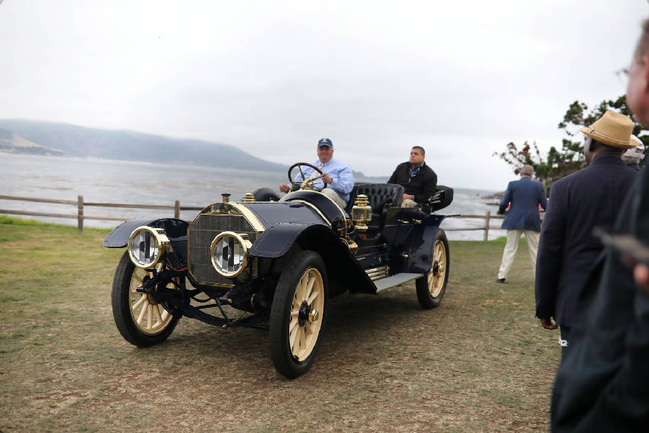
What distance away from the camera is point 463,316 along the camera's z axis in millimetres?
5246

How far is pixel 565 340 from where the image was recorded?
2.23 metres

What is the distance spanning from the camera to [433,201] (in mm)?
5902

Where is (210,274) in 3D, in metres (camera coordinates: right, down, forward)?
(-0.87, 0.44, 3.69)

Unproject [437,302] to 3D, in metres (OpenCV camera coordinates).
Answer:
(1.31, 1.01, 5.63)

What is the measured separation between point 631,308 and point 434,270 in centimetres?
498

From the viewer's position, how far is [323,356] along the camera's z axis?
12.7 ft

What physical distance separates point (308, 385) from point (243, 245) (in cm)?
105

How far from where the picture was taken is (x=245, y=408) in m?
2.91

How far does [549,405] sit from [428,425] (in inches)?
35.4

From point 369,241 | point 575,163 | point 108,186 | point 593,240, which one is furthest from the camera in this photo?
point 108,186

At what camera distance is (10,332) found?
161 inches

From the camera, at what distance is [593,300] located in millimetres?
1442

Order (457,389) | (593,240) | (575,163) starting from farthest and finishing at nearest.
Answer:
(575,163) > (457,389) > (593,240)

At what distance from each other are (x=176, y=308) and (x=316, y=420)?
5.43 feet

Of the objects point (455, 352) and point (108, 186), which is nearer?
point (455, 352)

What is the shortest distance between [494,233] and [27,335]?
32.7m

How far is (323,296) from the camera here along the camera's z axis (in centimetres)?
365

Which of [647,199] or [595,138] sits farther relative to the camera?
[595,138]

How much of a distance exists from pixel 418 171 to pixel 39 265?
5.64m

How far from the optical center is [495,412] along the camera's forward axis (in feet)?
9.57

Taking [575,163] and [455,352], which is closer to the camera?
[455,352]

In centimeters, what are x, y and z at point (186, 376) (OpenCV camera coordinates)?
(-96, 112, 336)
